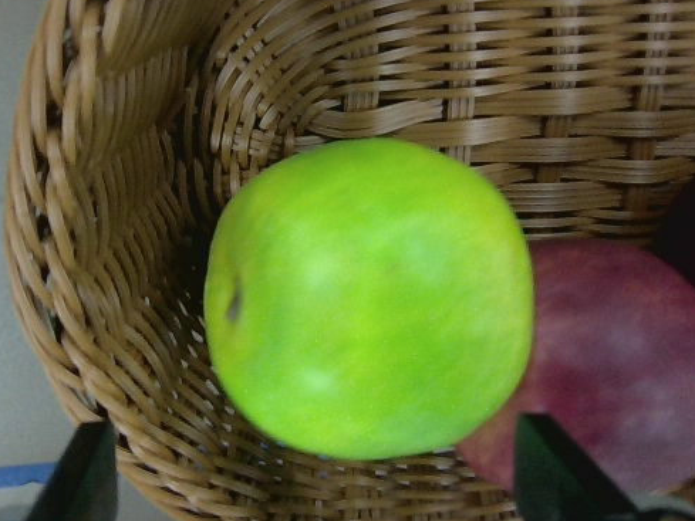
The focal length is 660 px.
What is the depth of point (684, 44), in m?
0.213
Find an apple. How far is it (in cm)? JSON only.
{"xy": [370, 283], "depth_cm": 14.2}
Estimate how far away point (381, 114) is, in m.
0.211
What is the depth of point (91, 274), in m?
0.167
